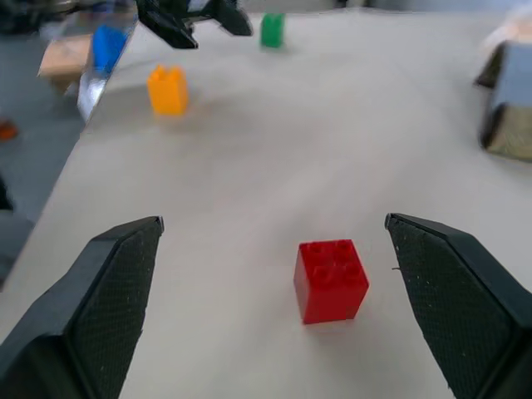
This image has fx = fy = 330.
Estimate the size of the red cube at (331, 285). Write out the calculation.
Real span: about 4.6 cm
Edges: (325, 241), (336, 320)
Apparent span = sqrt((336 - 325)^2 + (320 - 241)^2) = 80 px
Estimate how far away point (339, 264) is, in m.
0.175
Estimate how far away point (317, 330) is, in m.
0.186
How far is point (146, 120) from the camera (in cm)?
34.7
